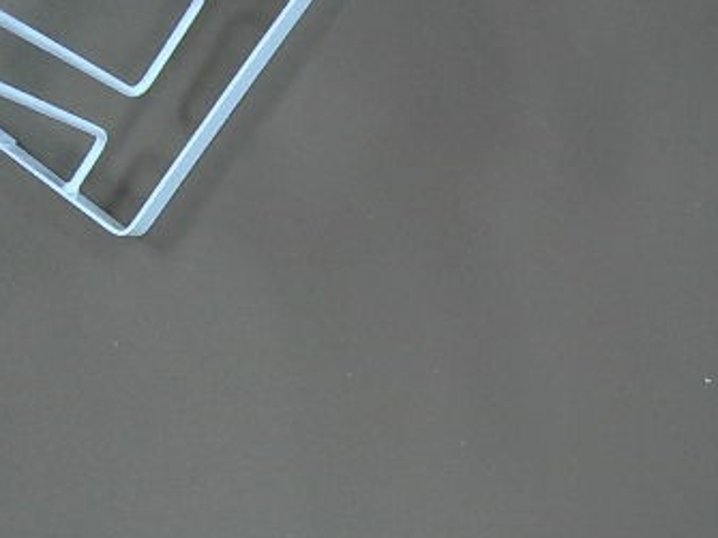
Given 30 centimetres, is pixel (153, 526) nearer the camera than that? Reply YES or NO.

NO.

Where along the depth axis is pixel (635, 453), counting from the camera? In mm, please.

Roughly 344 millimetres from the viewpoint.

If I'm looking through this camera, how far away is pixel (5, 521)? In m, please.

It's roughly 0.381 metres from the lens.

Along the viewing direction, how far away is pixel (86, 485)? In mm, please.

Somewhere near 376 millimetres.

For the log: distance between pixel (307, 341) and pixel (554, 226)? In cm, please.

9.8 centimetres

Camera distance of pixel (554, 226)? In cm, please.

35.0 centimetres.

